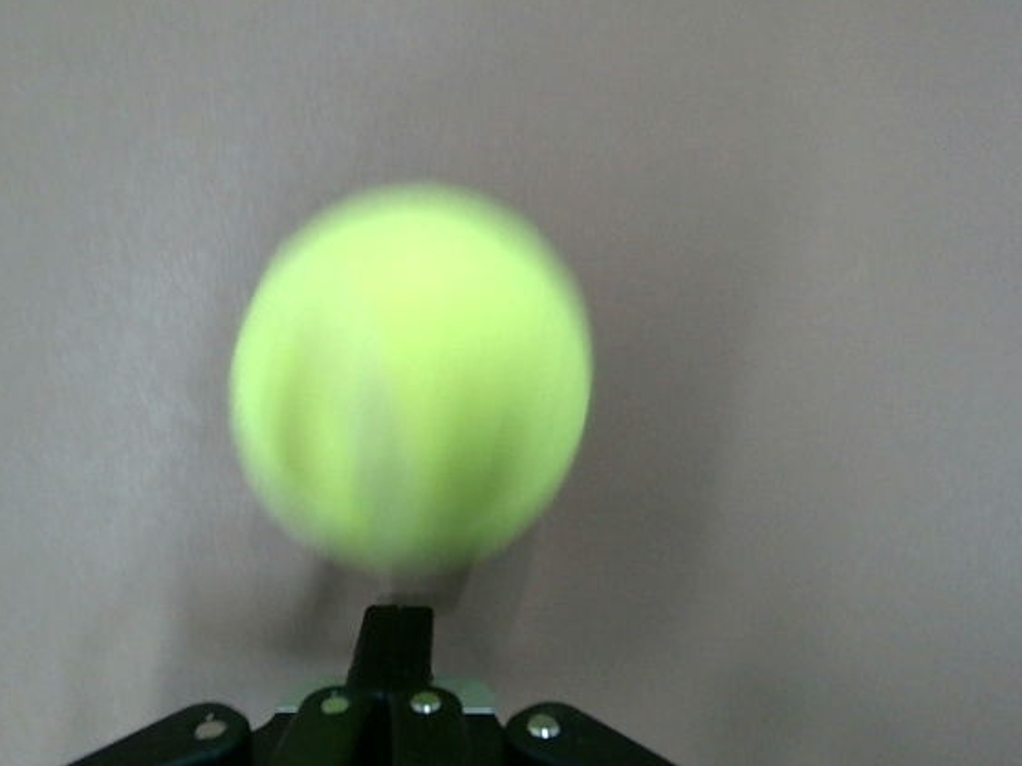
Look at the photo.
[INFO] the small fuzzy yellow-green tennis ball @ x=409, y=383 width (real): 7.9 cm
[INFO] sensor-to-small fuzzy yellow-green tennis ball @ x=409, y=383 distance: 15.2 cm
